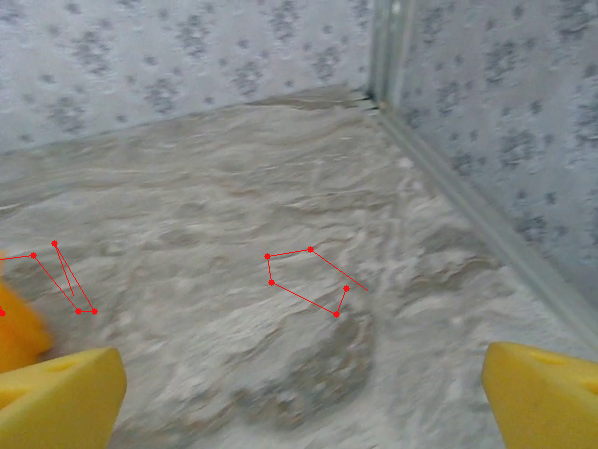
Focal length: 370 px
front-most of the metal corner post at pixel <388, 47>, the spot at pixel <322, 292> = spot at pixel <322, 292>
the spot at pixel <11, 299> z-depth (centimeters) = 23.6
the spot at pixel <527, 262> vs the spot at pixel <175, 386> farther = spot at pixel <527, 262>
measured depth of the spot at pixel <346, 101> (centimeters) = 51.1
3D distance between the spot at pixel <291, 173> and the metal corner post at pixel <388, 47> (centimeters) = 25.0
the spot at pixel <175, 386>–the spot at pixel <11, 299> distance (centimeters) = 12.1
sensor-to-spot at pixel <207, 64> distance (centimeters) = 46.5
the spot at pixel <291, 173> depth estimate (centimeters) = 40.7
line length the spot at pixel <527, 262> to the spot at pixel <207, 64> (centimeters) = 42.3
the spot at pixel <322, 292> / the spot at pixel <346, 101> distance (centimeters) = 31.4
